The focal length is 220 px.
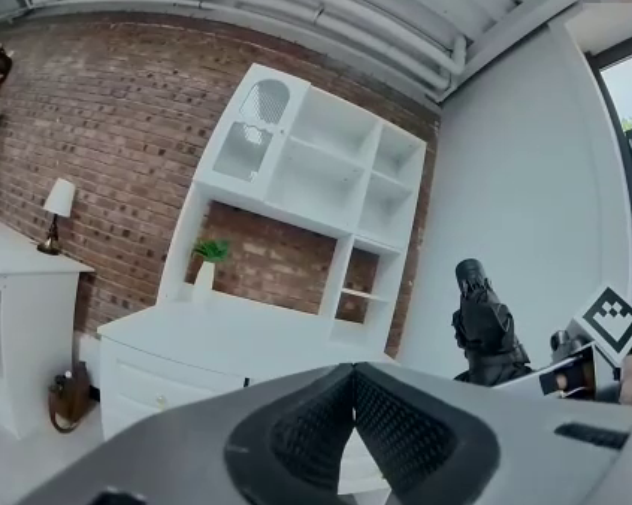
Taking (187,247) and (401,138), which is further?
(401,138)

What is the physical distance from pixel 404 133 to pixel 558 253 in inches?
37.88

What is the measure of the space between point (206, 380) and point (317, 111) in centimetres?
131.5

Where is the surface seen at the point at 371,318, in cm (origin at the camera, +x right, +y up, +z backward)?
(29.4, -36.3, -116.8)

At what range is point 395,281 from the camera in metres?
1.059

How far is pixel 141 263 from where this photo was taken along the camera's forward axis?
1095 millimetres

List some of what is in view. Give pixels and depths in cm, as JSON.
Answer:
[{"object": "umbrella", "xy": [481, 323], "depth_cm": 20.8}]

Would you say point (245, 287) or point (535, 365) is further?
point (245, 287)

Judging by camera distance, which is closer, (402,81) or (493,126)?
(493,126)

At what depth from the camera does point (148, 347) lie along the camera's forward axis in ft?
1.636

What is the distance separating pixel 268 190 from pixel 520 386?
0.962 meters

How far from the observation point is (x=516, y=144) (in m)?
0.839

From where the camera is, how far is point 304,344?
35.06 inches

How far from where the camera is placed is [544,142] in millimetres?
671

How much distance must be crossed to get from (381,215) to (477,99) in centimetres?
115.0

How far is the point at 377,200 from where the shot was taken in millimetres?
1313

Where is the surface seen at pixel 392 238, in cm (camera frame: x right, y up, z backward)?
(42.1, 8.0, -120.1)

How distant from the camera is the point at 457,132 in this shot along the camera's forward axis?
4.389ft
